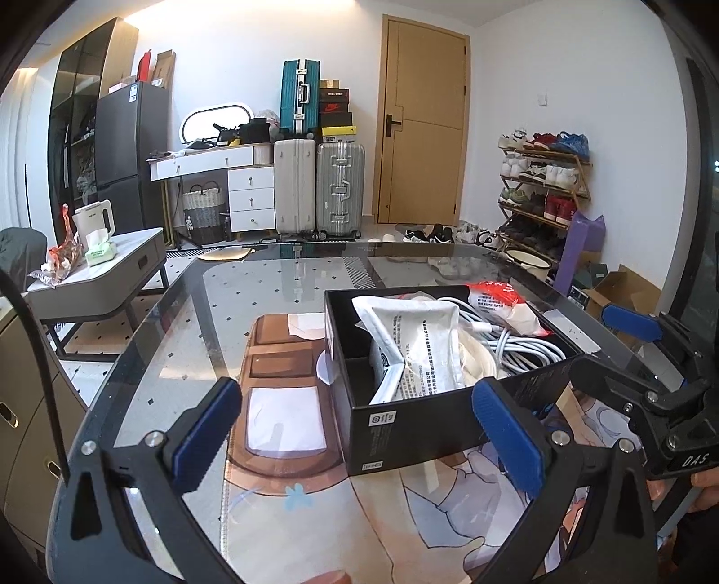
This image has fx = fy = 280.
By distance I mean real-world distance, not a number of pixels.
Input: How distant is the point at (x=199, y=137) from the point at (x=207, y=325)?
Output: 226.6cm
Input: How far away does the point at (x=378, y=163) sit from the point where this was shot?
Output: 227.5cm
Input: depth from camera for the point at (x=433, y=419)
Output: 12.8cm
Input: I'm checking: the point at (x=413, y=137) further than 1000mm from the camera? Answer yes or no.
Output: Yes
